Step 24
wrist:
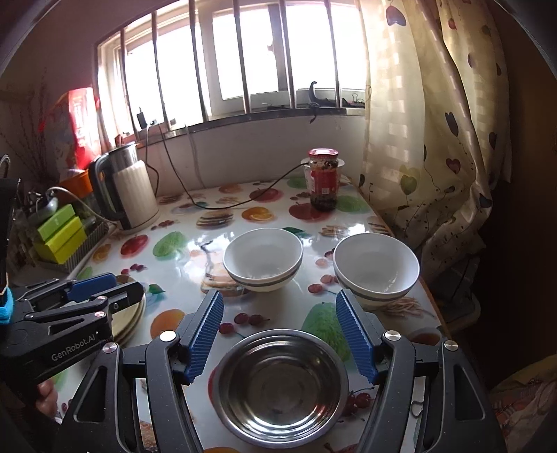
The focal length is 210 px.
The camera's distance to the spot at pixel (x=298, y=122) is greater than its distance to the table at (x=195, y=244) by 0.153 m.
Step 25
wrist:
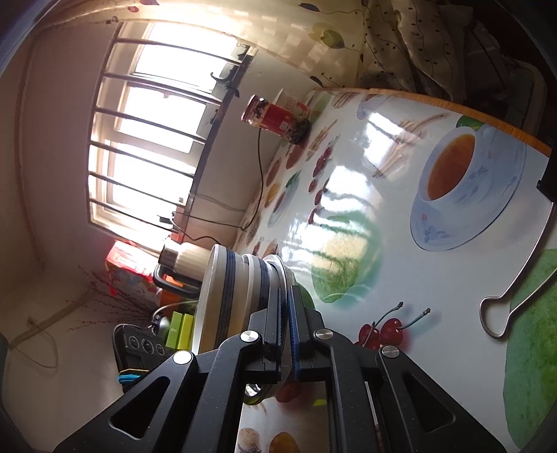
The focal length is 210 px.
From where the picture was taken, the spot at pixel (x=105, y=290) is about 0.975 m away.
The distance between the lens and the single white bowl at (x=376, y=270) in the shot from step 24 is 0.273 m.
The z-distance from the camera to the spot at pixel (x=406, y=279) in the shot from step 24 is 0.223 m.
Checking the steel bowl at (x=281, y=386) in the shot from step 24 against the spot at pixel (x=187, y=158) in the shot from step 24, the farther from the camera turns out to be the spot at pixel (x=187, y=158) in the shot from step 24.
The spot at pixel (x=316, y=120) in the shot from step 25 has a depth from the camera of 0.382 m.
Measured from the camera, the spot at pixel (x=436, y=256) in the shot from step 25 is 0.096 m away.
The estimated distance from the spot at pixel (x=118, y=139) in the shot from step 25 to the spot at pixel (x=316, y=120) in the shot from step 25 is 0.793 m.
